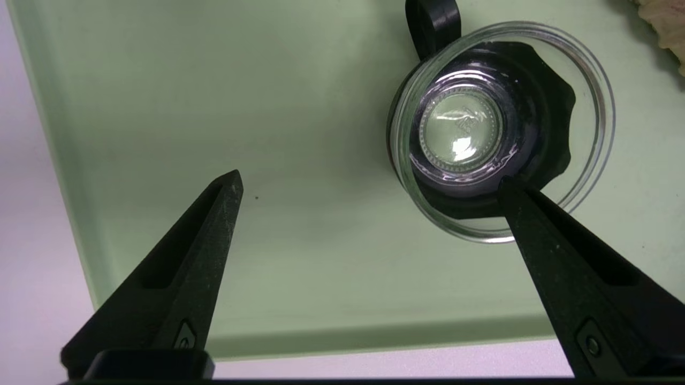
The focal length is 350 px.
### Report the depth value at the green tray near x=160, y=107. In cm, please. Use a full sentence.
The green tray near x=160, y=107 is at a depth of 16.6 centimetres.

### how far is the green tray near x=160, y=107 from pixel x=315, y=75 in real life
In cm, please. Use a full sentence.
The distance separating pixel x=315, y=75 and the green tray near x=160, y=107 is roughly 7.6 centimetres.

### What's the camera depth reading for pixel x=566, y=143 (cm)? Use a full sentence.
Pixel x=566, y=143 sits 13.9 centimetres from the camera.

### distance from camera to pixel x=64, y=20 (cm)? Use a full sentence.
The z-distance from the camera to pixel x=64, y=20 is 15.6 centimetres.

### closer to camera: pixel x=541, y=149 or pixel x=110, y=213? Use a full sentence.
For pixel x=541, y=149 versus pixel x=110, y=213, closer to the camera is pixel x=541, y=149.

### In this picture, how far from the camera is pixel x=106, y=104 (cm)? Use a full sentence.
The depth at pixel x=106, y=104 is 16.5 centimetres.

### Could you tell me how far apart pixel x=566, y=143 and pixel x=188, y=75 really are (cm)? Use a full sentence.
A string stretched from pixel x=566, y=143 to pixel x=188, y=75 would measure 16.9 centimetres.

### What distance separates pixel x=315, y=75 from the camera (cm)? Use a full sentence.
The range from the camera to pixel x=315, y=75 is 16.3 centimetres.

